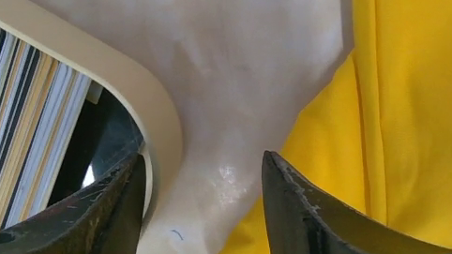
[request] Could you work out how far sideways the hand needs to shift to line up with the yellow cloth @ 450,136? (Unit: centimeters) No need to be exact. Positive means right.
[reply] 8
